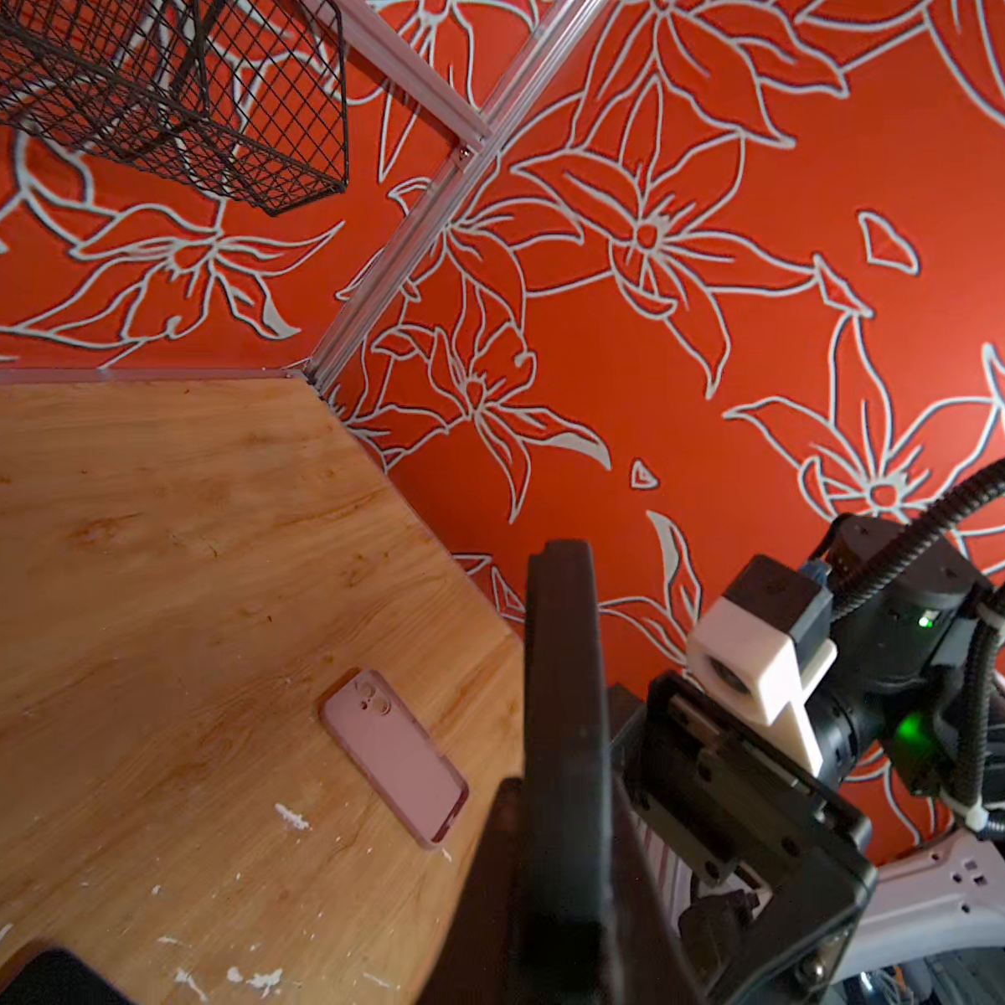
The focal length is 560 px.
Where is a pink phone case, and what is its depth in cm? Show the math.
Position in the image: (398, 755)
Edges: (337, 681), (452, 824)
Size in pixels = √((452 − 337)² + (824 − 681)²) = 184 px
True size ≈ 15.8 cm
Distance from the camera = focal length × true size / size in pixels = 560 × 15.8 / 184 = 48.1 cm
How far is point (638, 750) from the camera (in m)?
0.266
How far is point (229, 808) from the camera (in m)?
0.389
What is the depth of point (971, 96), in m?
0.576
